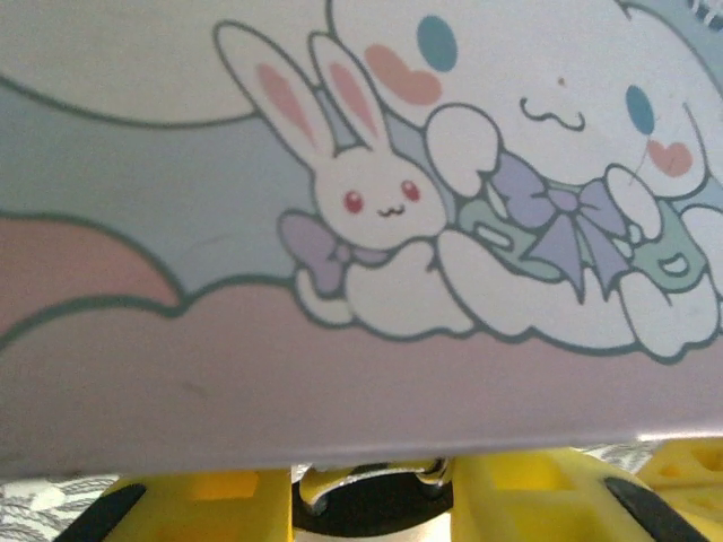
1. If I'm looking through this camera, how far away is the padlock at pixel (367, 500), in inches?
3.2 inches
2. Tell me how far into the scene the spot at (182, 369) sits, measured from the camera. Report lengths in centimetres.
4.7 centimetres
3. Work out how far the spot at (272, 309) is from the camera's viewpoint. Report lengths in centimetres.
5.2 centimetres
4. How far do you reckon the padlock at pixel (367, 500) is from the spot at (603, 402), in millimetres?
44 millimetres
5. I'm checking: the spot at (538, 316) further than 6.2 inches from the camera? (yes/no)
No
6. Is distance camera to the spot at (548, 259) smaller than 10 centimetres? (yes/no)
Yes
